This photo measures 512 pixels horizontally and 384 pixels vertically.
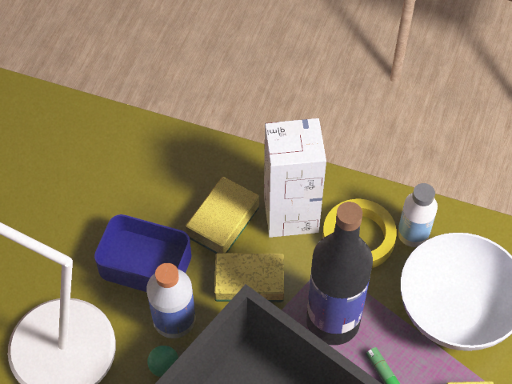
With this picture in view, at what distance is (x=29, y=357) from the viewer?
1400mm

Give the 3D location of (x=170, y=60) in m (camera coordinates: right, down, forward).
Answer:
(-0.240, -0.371, 2.895)

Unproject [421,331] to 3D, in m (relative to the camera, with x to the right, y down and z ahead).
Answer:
(0.223, 0.188, 1.383)

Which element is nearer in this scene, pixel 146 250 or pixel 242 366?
pixel 242 366

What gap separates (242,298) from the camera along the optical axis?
1.33 m

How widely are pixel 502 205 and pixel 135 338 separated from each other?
1466 millimetres

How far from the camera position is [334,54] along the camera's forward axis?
114.38 inches

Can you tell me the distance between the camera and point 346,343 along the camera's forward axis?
1.43m

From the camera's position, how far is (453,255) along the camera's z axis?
1470 mm

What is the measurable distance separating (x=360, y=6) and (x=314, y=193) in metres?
1.68

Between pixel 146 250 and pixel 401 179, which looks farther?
pixel 401 179

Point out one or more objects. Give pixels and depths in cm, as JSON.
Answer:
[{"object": "bottle", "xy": [171, 302], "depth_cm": 134.6}, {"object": "bowl", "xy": [459, 291], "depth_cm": 146.7}]

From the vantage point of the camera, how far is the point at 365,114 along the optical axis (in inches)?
110.09

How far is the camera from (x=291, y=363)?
1401 mm

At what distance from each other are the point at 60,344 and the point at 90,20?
68.74 inches

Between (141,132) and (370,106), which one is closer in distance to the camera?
(141,132)

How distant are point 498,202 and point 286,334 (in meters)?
1.45

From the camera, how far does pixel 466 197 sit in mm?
2659
